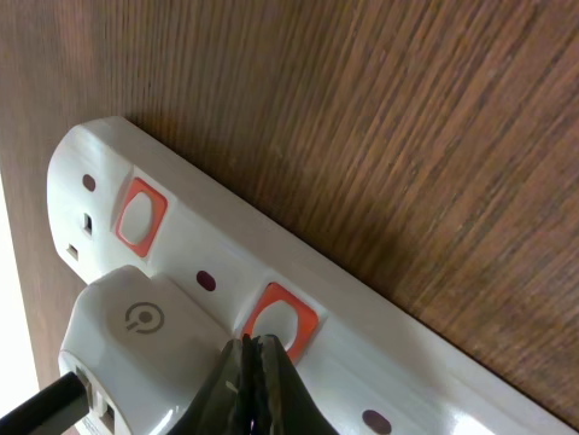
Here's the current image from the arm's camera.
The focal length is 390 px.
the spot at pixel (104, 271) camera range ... 13.8 cm.
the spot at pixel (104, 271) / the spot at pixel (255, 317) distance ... 6.7 cm.
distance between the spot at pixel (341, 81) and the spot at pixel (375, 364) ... 6.8 cm.
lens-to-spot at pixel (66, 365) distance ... 9.6 cm.
